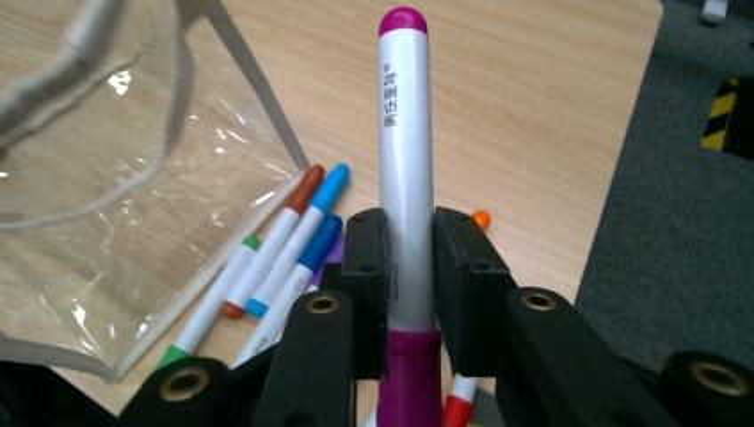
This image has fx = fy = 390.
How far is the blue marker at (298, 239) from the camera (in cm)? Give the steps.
Real size ≈ 13.3 cm
Opposite edges: (251, 313), (346, 165)
Size in pixels = √((346 - 251)² + (313 - 165)²) = 176 px
Depth = focal length × real size / size in pixels = 390 × 13.3 / 176 = 29.5 cm
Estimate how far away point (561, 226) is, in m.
0.303
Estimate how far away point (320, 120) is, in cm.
35.6
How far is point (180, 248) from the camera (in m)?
0.298
